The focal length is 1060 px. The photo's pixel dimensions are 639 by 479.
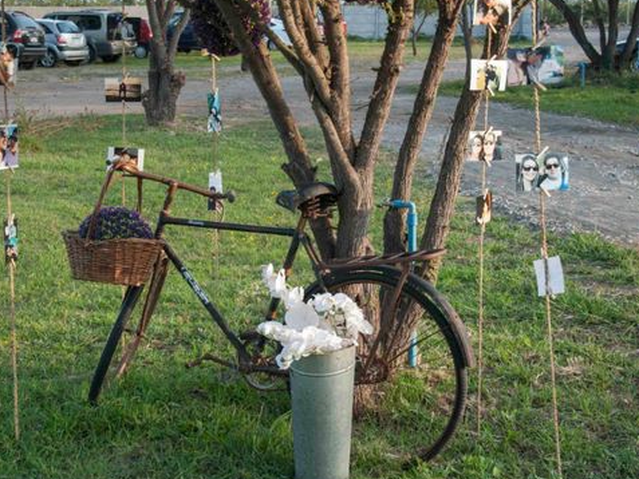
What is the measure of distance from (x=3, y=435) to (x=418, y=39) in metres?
42.3

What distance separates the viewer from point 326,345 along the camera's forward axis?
380cm

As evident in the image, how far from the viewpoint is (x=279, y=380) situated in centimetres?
461

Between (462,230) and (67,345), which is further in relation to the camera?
(462,230)

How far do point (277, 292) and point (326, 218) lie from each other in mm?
815

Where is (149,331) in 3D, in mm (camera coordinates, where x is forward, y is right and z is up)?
(5887, -948, -511)

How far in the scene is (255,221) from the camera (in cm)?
854

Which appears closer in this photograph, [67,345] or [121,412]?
[121,412]

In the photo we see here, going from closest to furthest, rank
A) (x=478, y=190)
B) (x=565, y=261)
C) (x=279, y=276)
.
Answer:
(x=279, y=276)
(x=565, y=261)
(x=478, y=190)

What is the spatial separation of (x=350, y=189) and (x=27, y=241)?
4009 mm

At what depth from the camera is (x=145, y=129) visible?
15.1 metres

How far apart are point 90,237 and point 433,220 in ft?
5.04

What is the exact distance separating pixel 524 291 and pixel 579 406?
1.89 metres

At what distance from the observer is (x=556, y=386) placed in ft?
16.4

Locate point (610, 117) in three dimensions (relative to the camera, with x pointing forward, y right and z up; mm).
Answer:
(17138, 4725, 1993)

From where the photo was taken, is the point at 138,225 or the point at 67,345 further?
the point at 67,345

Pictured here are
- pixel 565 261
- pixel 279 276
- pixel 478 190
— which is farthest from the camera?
pixel 478 190

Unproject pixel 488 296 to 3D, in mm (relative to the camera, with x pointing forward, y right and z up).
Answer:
(6451, 1029, -347)

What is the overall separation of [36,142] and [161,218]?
29.1 feet

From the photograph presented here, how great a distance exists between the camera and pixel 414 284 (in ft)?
13.6

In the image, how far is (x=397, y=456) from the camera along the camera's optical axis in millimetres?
4244

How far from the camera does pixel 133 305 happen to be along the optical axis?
4.62 meters

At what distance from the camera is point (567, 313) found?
6170 millimetres
